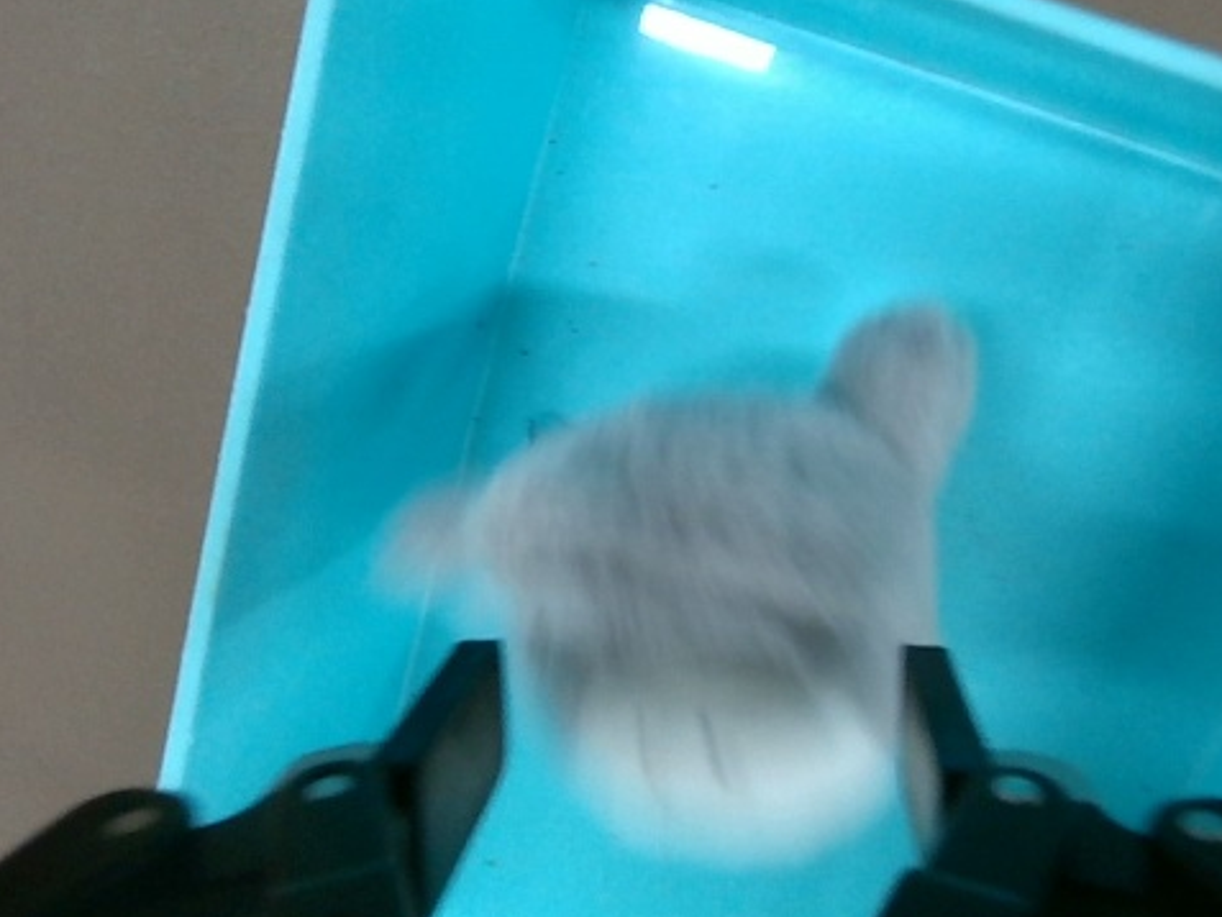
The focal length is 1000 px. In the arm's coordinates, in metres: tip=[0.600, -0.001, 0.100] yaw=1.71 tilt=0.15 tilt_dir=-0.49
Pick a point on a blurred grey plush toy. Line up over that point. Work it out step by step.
Blurred grey plush toy: at (700, 621)
Going straight down, the gripper lands at: (701, 716)
Offset right in the image ≈ 0.000 m
Offset up in the image ≈ 0.014 m
Image right, in the arm's axes = (cos(yaw), sin(yaw)) = (cos(1.71), sin(1.71)) = (-0.139, 0.990)
Image up, in the arm's axes = (-sin(yaw), cos(yaw)) = (-0.990, -0.139)
Move = offset right × image right + offset up × image up = 0.000 × (-0.139, 0.990) + 0.014 × (-0.990, -0.139) = (-0.014, -0.002) m
Goal = tip + move = (0.600, -0.001) + (-0.014, -0.002) = (0.586, -0.003) m
Distance to move = √((-0.014)² + (-0.002)²) = 0.014 m
Lined up already (within 0.02 m)? 0.014 < 0.02, so yes
